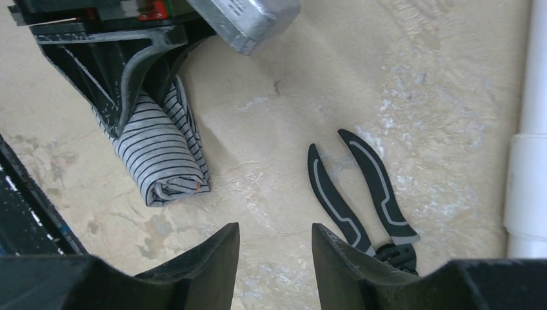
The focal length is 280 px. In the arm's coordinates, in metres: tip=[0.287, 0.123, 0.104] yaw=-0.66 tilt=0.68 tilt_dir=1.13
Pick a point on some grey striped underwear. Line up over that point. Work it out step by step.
Grey striped underwear: pixel (158, 151)
Going straight down, the gripper lands at: (293, 192)
Error right in the image ≈ -0.096 m
Error up in the image ≈ 0.037 m
Image right, in the arm's axes = (cos(yaw), sin(yaw)) = (cos(-0.66), sin(-0.66)) = (0.790, -0.613)
Image up, in the arm's axes = (-sin(yaw), cos(yaw)) = (0.613, 0.790)
Move = error right * image right + error up * image up = -0.096 * (0.790, -0.613) + 0.037 * (0.613, 0.790) = (-0.053, 0.088) m
New position = tip + move = (0.287, 0.123) + (-0.053, 0.088) = (0.234, 0.211) m
Distance to move = sqrt((-0.053)^2 + 0.088^2) = 0.103 m
Lined up before the move (within 0.02 m)? 0.103 >= 0.02, so no
